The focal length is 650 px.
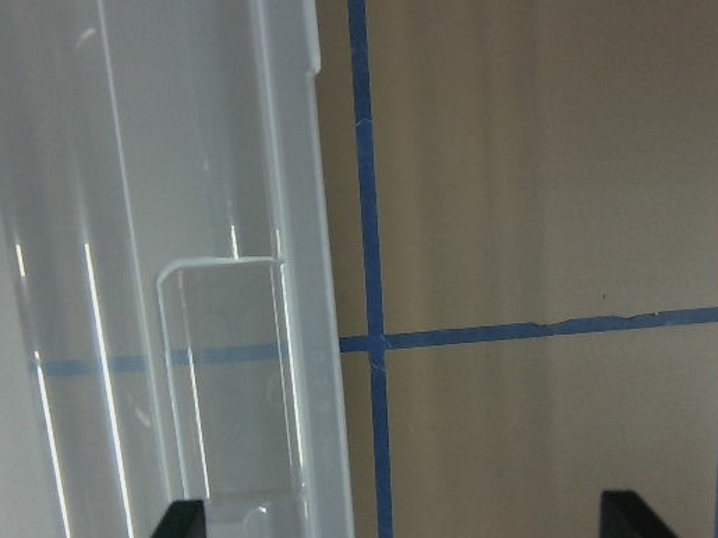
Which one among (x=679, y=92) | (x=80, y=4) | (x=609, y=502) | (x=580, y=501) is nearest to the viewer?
(x=609, y=502)

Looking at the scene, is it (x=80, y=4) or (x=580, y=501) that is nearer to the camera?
(x=80, y=4)

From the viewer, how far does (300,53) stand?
0.189 m

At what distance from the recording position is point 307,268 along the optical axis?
20.0cm

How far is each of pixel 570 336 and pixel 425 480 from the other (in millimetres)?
134

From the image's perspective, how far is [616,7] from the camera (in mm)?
391

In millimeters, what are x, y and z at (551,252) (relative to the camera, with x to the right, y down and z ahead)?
(122, -10, 412)

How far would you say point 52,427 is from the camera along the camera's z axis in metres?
0.396

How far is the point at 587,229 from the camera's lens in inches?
16.23

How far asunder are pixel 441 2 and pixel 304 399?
27.1cm

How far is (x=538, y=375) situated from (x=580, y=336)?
0.037m

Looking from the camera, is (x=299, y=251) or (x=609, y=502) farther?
(x=299, y=251)

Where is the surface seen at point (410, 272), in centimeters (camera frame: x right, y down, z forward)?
(3.2, 0.2, 40.4)

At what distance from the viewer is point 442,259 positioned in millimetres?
406

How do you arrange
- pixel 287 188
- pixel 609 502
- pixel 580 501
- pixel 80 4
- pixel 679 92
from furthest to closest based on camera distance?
pixel 580 501
pixel 679 92
pixel 80 4
pixel 287 188
pixel 609 502

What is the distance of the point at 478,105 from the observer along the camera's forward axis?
1.286ft

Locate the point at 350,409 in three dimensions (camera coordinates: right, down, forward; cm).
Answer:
(-0.5, 9.0, 41.5)

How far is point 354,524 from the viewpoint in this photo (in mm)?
436

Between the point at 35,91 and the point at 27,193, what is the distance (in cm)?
5.8

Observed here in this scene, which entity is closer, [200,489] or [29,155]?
[29,155]

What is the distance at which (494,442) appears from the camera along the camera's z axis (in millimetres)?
430

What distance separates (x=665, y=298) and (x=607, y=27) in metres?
0.176

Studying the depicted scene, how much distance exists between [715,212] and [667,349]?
94mm
